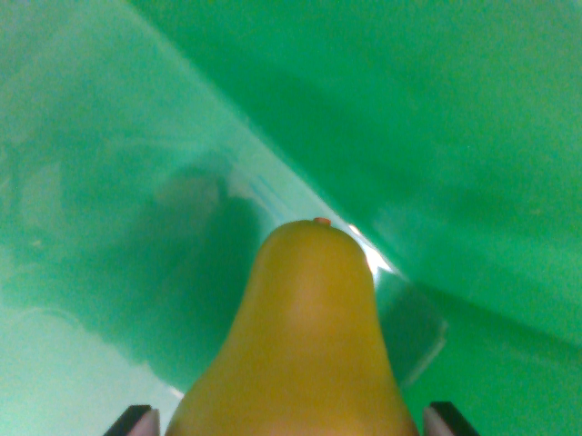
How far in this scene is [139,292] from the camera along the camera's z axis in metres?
0.184

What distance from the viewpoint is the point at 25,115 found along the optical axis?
0.549 ft

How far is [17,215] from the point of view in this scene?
17.0 cm

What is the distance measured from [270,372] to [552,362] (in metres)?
0.104

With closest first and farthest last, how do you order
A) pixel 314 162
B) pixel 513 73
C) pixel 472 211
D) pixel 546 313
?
1. pixel 513 73
2. pixel 472 211
3. pixel 546 313
4. pixel 314 162

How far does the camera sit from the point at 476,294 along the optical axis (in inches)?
7.30

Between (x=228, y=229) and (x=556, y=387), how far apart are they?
11.6 cm

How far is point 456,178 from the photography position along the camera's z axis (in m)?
0.135

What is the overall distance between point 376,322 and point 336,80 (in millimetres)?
62

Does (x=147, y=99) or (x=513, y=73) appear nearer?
(x=513, y=73)

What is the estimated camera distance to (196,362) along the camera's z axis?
0.631 ft

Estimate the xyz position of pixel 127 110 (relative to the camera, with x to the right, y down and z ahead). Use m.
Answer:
(-0.053, -0.036, 0.176)

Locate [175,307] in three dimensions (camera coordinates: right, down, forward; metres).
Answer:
(-0.040, 0.028, 0.188)

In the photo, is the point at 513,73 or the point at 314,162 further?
the point at 314,162

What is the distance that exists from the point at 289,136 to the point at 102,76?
61 mm

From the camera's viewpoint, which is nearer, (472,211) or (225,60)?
(472,211)

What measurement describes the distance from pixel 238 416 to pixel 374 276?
0.355 ft

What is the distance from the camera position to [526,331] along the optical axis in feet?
0.584

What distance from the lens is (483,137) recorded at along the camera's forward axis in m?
0.116

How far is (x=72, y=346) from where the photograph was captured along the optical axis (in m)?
0.179

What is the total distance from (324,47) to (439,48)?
0.032m

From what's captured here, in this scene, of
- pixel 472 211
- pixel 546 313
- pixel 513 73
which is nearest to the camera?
pixel 513 73

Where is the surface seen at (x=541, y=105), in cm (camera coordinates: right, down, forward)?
(4.3, -2.1, 9.8)
